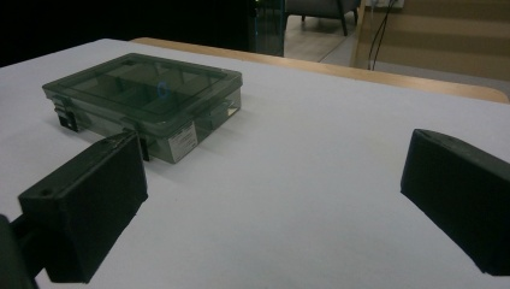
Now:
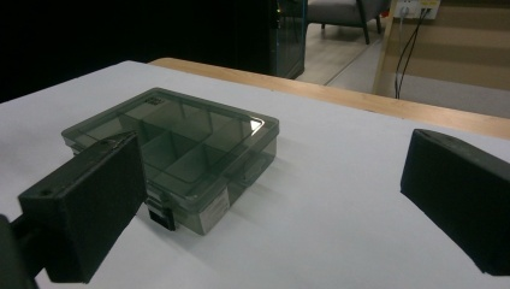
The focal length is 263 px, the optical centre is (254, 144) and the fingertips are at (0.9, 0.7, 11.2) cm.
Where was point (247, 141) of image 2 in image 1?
[211, 88]
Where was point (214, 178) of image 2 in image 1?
[181, 110]
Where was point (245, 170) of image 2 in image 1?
[211, 109]
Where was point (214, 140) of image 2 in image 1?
[184, 89]
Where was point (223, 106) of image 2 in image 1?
[192, 65]
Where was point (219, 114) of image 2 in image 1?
[190, 73]
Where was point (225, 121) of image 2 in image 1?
[194, 76]
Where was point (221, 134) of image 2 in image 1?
[190, 85]
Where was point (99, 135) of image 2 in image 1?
[79, 88]
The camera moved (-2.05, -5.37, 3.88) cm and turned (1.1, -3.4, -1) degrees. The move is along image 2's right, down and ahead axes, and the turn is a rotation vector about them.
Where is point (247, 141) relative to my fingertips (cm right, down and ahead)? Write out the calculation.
Match in image 1: (211, 88)
Lens distortion: small
With the camera's turn undone = (211, 88) rotated by (-1.1, 3.4, 1) degrees = (228, 93)
Parallax in y = 93 - 141 = -48 px
Pixels from centre = 93 - 144 = -51 px
Depth = (focal length · move down - pixels from centre · move ahead) / parallax = (263 · (-5.37) - (-51) · 3.88) / (-48) = (-1412.31 - (-197.88)) / (-48) = -1214.43 / (-48) = 25.3 cm
Right of the camera = (x - centre x) · depth / focal length = (247 - 254) · 25.3 / 263 = -0.7 cm
Down from the camera = (y - centre y) · depth / focal length = (141 - 144) · 25.3 / 263 = -0.3 cm
From the fingertips = (right, down, depth) - fingertips = (-0.7, -0.3, 25.3) - (0.9, 0.7, 11.2) = (-1.6, -1.0, 14.1) cm
Would the fingertips close on that exact spot? no
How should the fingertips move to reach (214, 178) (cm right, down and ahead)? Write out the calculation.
Match in image 1: (181, 110)
Lens distortion: small
With the camera's turn undone = (181, 110) rotated by (-1.1, 3.4, 1) degrees = (198, 114)
Parallax in y = 114 - 178 = -64 px
Pixels from centre = 114 - 144 = -30 px
Depth = (focal length · move down - pixels from centre · move ahead) / parallax = (263 · (-5.37) - (-30) · 3.88) / (-64) = (-1412.31 - (-116.4)) / (-64) = -1295.91 / (-64) = 20.2 cm
Right of the camera = (x - centre x) · depth / focal length = (214 - 254) · 20.2 / 263 = -3.1 cm
Down from the camera = (y - centre y) · depth / focal length = (178 - 144) · 20.2 / 263 = 2.6 cm
From the fingertips = (right, down, depth) - fingertips = (-3.1, 2.6, 20.2) - (0.9, 0.7, 11.2) = (-4.0, 1.9, 9.0) cm
Would the fingertips close on that exact spot? no
